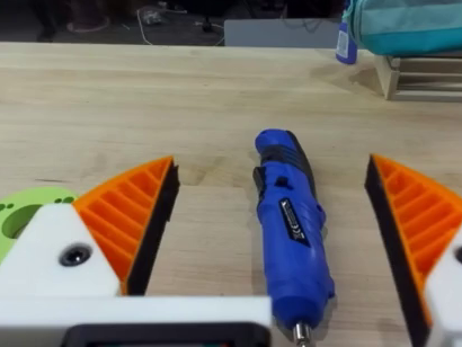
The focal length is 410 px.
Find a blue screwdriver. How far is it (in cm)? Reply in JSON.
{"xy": [291, 215], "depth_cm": 32.1}
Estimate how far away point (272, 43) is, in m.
1.484
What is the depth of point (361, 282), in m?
0.323
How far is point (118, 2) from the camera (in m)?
3.094
